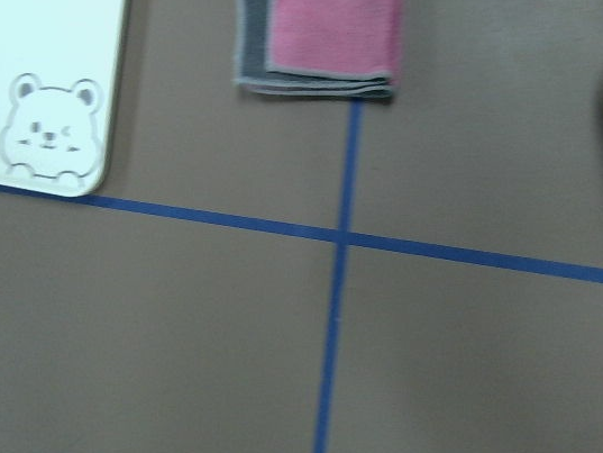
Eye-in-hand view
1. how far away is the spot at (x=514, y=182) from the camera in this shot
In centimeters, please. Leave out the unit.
38.4
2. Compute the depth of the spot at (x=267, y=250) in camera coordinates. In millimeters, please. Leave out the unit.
436
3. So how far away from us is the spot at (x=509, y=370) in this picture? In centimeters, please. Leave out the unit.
38.1
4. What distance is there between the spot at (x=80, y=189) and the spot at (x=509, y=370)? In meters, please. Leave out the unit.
0.376
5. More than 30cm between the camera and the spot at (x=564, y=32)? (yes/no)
yes
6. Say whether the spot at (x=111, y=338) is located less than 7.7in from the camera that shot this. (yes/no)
no
